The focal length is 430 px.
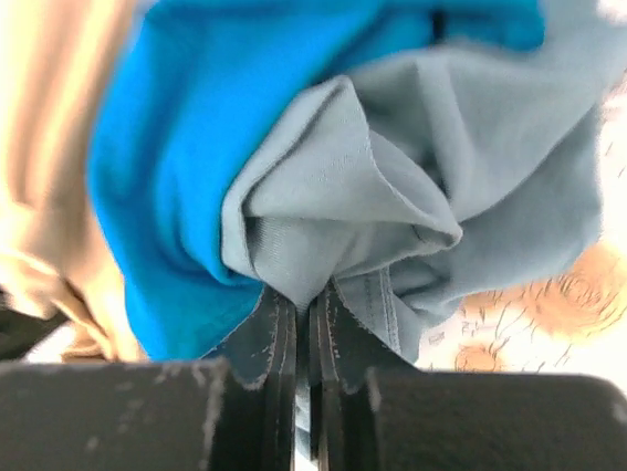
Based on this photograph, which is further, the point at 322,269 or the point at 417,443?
the point at 322,269

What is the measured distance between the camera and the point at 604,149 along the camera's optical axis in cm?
18.9

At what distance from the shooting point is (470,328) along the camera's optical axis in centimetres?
21.3

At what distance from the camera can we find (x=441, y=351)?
0.220 m

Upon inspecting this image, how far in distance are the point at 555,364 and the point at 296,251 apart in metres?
0.149

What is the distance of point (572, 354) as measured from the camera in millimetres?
188

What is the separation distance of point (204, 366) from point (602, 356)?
0.662 feet

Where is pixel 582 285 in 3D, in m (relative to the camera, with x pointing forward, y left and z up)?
(0.189, -0.118, -0.022)

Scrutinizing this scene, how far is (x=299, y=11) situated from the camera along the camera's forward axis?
0.118 meters

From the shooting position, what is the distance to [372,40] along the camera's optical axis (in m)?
0.124

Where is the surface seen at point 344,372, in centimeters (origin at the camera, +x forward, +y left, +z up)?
(7.1, -0.5, -2.2)

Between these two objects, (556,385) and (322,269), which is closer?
(556,385)

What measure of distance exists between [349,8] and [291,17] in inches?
0.64

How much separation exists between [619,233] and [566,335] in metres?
0.049

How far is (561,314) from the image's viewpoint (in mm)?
192

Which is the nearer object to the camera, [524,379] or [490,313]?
[524,379]

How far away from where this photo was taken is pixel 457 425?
3.1 centimetres

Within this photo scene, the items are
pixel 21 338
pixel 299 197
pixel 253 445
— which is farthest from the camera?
pixel 21 338

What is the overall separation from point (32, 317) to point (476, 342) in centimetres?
24.6

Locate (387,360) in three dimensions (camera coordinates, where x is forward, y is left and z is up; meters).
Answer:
(0.079, -0.014, -0.023)

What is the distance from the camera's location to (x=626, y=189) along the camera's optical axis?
0.183 meters

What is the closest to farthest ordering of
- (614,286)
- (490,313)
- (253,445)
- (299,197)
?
(253,445) < (299,197) < (614,286) < (490,313)

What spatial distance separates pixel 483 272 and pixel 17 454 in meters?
0.149
